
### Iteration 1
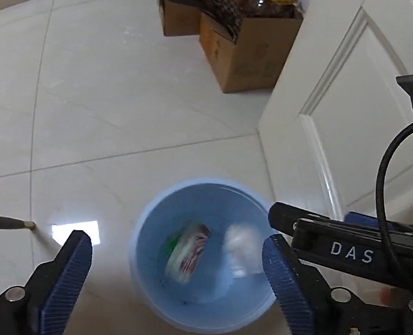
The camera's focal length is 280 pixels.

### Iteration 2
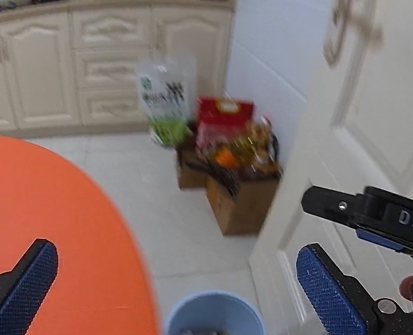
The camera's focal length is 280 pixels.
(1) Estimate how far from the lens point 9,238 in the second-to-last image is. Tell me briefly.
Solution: 674 mm.
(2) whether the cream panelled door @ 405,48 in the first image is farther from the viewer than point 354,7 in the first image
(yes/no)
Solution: no
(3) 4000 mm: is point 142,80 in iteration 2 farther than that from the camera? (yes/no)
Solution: no
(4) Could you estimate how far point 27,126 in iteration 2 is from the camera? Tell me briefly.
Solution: Roughly 1570 mm from the viewpoint.
